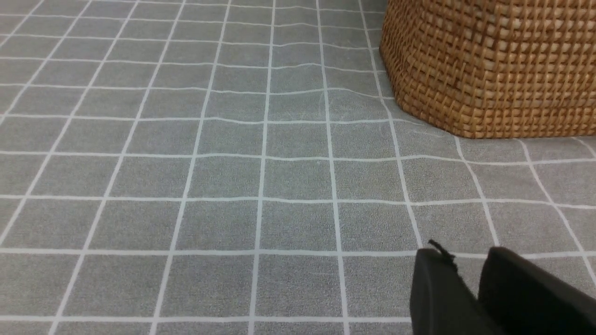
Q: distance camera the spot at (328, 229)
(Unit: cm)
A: It's roughly 25.8 centimeters from the lens.
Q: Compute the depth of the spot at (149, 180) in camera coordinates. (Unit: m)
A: Roughly 0.277 meters.
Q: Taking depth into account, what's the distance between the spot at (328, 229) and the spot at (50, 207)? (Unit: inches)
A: About 6.6 inches, straight-line.
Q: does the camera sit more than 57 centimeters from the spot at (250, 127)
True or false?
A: false
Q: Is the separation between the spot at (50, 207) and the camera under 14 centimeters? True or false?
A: false
